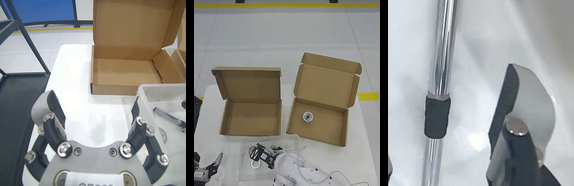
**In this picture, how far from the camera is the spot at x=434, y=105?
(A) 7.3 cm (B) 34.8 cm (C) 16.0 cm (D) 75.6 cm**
C

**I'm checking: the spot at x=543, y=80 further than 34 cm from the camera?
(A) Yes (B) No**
B

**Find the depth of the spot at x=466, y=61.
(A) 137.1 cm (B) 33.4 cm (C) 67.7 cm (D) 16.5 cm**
D

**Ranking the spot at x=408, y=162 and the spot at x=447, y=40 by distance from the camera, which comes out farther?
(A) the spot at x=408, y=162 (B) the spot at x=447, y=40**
A

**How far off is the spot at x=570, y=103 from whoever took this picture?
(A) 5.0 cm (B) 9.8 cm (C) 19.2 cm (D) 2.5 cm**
C

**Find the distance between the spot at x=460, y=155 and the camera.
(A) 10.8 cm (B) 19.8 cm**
B

